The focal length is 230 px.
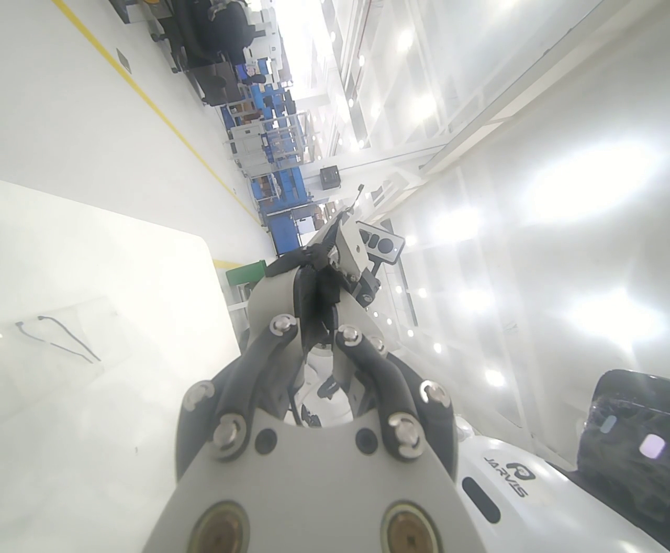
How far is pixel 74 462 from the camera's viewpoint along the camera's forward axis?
0.875 feet

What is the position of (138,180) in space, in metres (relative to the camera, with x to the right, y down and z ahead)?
(-1.275, -0.650, 1.621)

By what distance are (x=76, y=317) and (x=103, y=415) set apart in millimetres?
137

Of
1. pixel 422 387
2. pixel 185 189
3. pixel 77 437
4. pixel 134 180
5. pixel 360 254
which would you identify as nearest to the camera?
pixel 422 387

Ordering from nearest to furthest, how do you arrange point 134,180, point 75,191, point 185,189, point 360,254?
point 360,254 < point 75,191 < point 134,180 < point 185,189

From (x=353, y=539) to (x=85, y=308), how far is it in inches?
17.53

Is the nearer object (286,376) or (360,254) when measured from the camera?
(286,376)

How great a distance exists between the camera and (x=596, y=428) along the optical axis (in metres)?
0.422

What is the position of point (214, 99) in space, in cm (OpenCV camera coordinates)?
(-167.6, -272.9, 365.0)

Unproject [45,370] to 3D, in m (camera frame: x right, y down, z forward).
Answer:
(-0.314, 0.109, 0.266)

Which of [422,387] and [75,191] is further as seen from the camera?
[75,191]

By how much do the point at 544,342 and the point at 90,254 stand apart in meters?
4.875

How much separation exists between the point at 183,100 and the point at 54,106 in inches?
88.04

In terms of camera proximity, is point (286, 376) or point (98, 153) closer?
point (286, 376)

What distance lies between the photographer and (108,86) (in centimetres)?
154.7

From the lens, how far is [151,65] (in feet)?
7.339

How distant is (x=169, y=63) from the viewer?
273.8cm

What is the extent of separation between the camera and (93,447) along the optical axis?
291mm

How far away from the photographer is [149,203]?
1680mm

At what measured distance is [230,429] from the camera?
0.061 m

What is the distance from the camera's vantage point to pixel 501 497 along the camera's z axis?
347 millimetres

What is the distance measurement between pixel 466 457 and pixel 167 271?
722mm

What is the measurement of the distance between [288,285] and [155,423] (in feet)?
1.486
